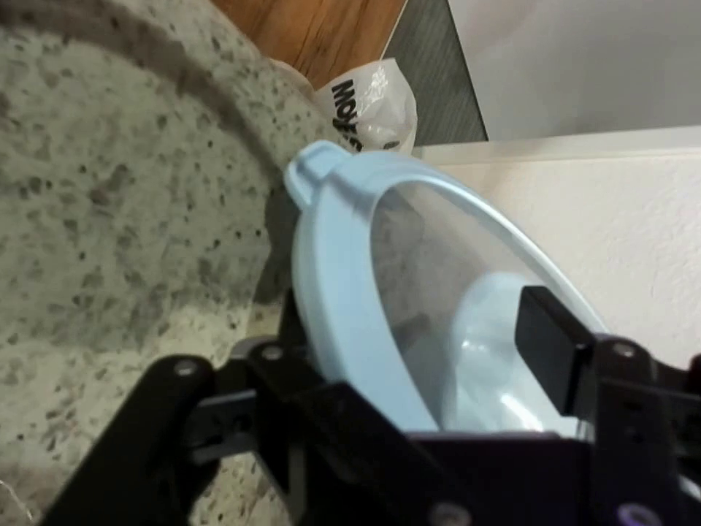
What's nearer the camera in this picture, pixel <471, 98> or pixel <613, 242>? pixel <613, 242>
Could you estimate how far pixel <584, 214> is from the camera, in meters? roughly 0.738 m
Next, the distance between pixel <443, 69> and pixel <299, 349>. Answer in meters. roughly 1.747 m
depth check: pixel <434, 435> vs pixel <443, 69>, which is farther pixel <443, 69>
closer to camera: pixel <299, 349> or pixel <157, 271>? pixel <299, 349>
how far is pixel <471, 98> from pixel <157, 271> in real life
Answer in meters. roughly 1.860 m
